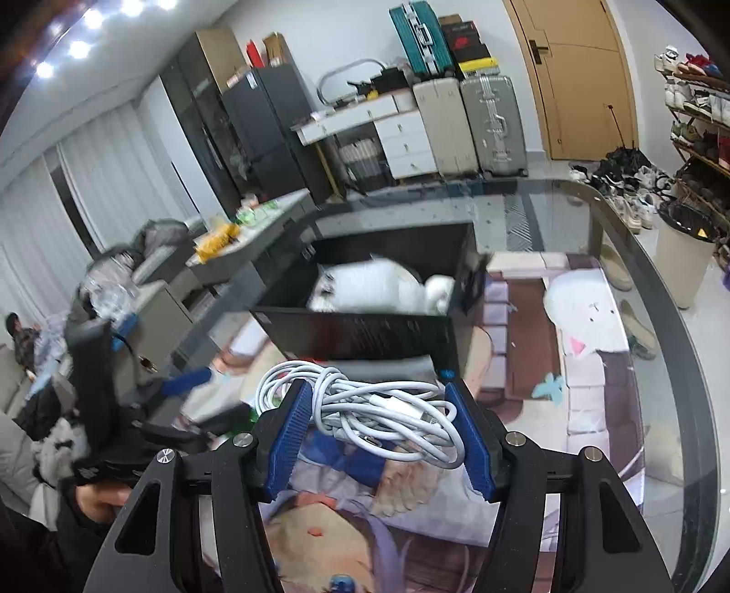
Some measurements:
- the spot at 351,178 camera distance: 2.17 m.
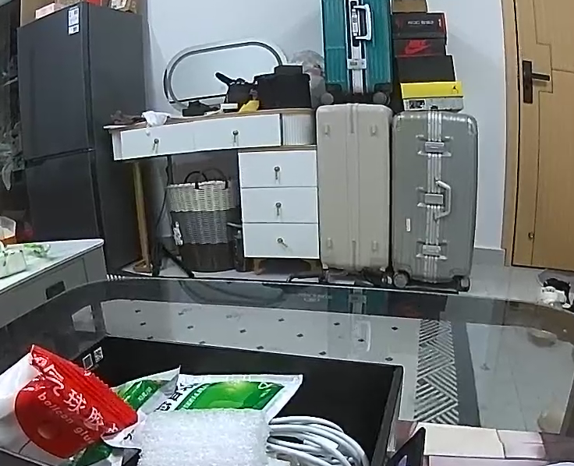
- the spot at 239,142 camera distance: 2.05 m.
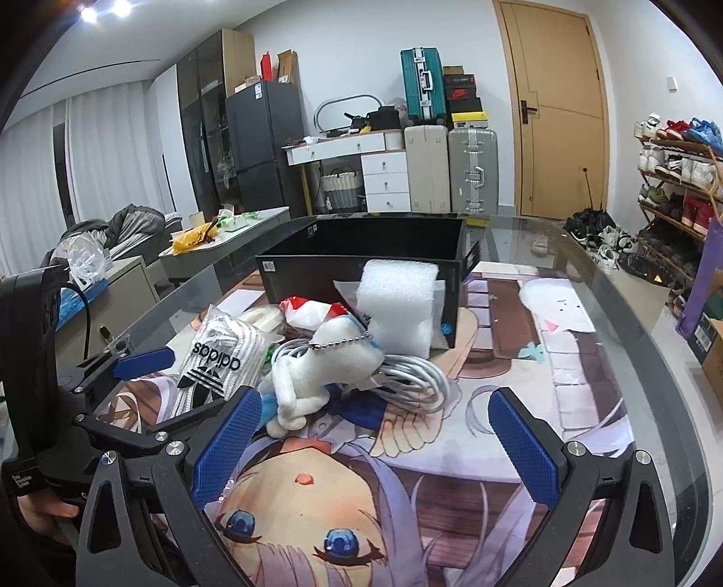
- the spot at 482,374 camera distance: 0.19 m.
